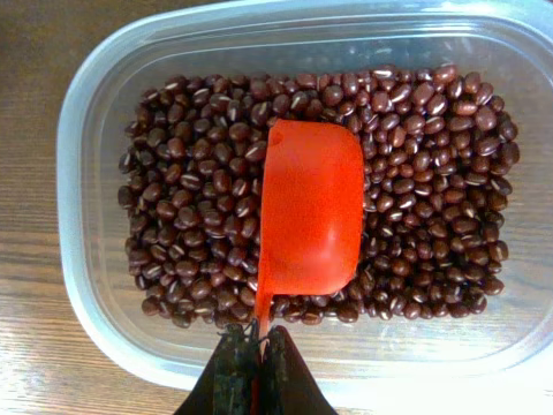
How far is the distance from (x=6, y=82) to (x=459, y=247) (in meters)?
0.240

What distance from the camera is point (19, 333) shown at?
205 mm

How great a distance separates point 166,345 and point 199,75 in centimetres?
12.7

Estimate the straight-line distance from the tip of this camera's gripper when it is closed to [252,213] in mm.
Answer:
48

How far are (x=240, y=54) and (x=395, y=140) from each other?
61mm

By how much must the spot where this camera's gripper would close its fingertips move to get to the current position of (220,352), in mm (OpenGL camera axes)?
(-8, 5, 19)

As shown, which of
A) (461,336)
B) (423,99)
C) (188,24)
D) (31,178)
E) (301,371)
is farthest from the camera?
(31,178)

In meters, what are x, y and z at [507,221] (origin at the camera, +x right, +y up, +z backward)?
(0.104, -0.006, -0.171)

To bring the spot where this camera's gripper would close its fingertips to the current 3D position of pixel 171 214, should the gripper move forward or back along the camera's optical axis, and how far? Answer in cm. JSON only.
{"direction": "forward", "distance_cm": 3.9}

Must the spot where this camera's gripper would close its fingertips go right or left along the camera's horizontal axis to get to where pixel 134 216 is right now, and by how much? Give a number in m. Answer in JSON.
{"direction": "left", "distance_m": 0.049}

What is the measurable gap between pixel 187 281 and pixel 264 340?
62 millimetres

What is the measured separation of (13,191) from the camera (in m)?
0.202

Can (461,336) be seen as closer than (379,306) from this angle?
No

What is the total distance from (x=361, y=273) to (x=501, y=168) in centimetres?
6.0

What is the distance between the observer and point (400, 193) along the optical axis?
13.7cm

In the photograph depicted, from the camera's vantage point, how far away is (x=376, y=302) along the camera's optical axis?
0.142 m

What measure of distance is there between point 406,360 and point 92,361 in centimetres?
16.4

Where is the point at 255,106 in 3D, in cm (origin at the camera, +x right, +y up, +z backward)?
(-0.8, 3.6, -13.2)

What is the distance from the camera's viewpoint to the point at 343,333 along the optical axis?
7.17 inches

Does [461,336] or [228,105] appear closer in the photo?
[228,105]

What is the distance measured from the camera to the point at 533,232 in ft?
0.558

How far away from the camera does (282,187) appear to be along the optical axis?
10.7 cm

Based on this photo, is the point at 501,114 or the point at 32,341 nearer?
the point at 501,114

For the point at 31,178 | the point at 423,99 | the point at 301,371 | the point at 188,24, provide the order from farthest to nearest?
the point at 31,178 > the point at 423,99 > the point at 188,24 > the point at 301,371

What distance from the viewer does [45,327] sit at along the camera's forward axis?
20.3cm

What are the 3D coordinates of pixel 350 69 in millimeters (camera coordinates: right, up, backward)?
(27, 50, -137)

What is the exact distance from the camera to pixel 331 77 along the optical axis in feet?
0.435
